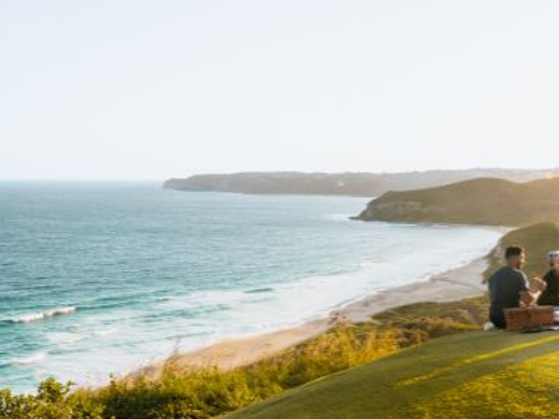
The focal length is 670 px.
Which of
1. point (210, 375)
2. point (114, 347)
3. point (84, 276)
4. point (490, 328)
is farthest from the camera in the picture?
point (84, 276)

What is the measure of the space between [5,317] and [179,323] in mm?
11740

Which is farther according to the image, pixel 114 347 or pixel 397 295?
pixel 397 295

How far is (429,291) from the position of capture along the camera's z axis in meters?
53.7

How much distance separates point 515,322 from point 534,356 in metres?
2.94

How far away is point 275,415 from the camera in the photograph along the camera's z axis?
8.48m

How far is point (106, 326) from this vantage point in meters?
43.7

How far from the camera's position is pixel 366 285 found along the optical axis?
60.3 meters

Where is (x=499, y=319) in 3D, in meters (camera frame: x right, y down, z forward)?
(4.35, 2.18, 12.88)

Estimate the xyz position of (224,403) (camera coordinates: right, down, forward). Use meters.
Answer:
(-1.10, 4.02, 13.94)

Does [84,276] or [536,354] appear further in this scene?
[84,276]

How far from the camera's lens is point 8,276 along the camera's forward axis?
64924 mm

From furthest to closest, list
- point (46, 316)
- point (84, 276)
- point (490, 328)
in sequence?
point (84, 276)
point (46, 316)
point (490, 328)

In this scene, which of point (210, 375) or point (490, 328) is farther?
point (210, 375)

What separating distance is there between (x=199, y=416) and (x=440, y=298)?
129 ft

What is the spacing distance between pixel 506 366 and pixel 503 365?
0.13 metres

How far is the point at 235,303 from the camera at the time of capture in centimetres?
5283

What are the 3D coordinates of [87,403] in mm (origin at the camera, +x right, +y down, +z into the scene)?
(-3748, 3843, 13533)

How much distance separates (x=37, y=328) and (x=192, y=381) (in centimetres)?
3093

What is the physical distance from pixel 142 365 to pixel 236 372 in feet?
52.9

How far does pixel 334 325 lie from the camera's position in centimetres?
3971

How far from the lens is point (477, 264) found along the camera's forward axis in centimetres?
7009

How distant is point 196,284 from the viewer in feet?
204
